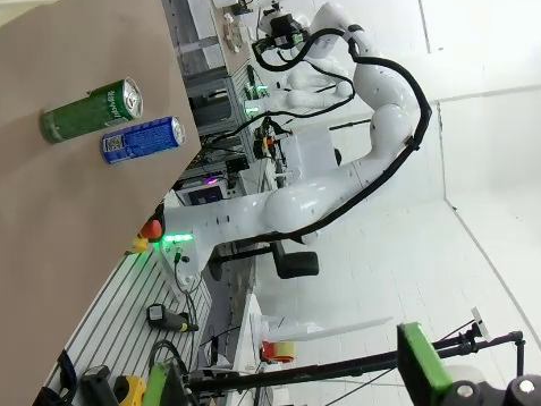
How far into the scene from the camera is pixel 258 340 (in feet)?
4.440

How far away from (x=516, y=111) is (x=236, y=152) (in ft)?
11.612

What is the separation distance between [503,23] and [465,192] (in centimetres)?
208.3

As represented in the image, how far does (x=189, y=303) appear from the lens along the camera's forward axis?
113.0 centimetres

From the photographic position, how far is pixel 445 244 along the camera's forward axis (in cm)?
399.2

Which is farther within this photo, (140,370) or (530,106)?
(530,106)

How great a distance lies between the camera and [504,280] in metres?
3.253

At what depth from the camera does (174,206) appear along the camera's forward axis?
3.545 feet

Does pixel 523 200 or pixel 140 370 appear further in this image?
pixel 523 200

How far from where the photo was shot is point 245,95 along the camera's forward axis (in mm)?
2642

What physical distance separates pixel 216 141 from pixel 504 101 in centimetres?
348.8

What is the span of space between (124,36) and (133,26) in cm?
8.9

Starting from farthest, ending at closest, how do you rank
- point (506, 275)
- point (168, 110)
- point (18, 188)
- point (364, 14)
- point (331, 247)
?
point (331, 247)
point (364, 14)
point (506, 275)
point (168, 110)
point (18, 188)

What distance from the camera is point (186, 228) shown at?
1.030 m

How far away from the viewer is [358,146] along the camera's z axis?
4.579 meters

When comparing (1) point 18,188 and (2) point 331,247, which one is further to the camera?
(2) point 331,247

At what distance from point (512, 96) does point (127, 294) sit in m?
4.683

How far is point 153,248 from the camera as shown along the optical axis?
40.14 inches

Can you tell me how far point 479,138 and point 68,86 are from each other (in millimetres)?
4715

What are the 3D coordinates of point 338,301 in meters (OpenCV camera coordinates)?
(0.631, 0.903, 3.690)

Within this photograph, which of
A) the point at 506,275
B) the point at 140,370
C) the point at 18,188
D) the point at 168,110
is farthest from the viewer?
the point at 506,275

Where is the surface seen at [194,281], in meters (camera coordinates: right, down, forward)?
(-0.215, 0.223, 1.138)

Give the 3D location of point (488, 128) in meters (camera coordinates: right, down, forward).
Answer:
(2.534, -0.878, 4.289)
